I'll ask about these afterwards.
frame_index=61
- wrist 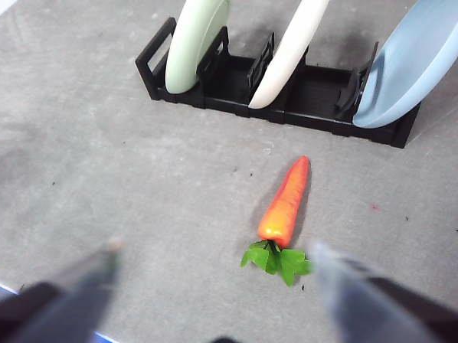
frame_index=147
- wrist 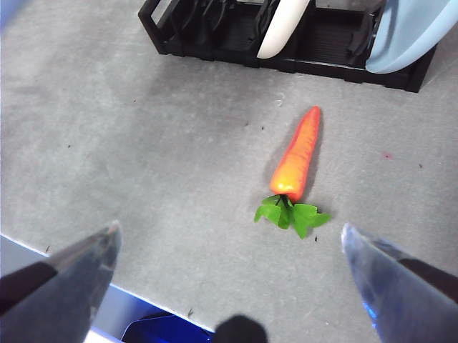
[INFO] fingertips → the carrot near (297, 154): 259mm
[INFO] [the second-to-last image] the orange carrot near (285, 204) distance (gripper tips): 282mm
